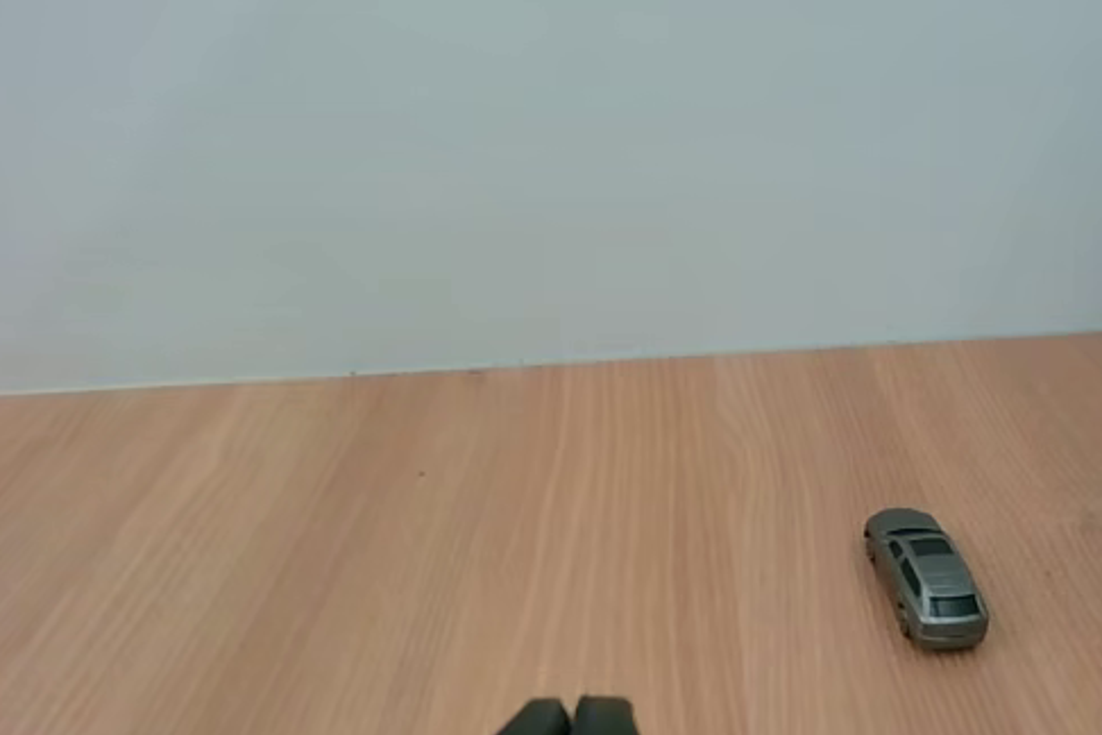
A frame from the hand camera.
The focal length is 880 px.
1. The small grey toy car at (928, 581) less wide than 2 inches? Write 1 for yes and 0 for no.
1
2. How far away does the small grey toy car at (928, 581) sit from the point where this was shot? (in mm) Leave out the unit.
296
